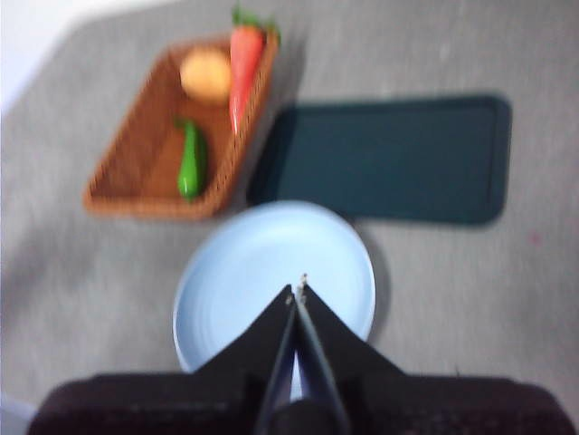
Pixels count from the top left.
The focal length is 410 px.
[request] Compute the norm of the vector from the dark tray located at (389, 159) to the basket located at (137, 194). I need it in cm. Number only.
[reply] 32.3
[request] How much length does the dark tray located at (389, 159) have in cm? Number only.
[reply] 26.6
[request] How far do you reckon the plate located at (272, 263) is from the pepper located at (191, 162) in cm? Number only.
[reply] 15.8
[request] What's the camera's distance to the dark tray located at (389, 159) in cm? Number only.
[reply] 43.2
